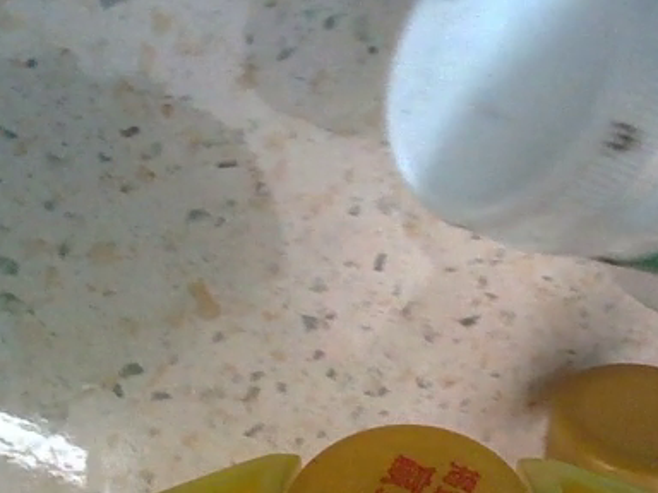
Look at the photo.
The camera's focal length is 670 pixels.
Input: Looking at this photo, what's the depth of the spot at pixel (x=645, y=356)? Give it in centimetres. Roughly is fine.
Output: Somewhere near 17 cm.
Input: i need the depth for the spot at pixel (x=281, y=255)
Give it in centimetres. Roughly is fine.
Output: I'd say 11 cm.
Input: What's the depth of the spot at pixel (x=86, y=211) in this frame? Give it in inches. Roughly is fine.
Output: That's 4 in.
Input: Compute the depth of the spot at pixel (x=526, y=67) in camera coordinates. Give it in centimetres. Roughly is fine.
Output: Maybe 7 cm.
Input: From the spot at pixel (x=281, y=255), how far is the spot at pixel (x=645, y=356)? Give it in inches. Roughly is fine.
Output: Looks like 5 in.
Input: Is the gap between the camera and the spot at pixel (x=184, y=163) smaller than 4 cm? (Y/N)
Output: N
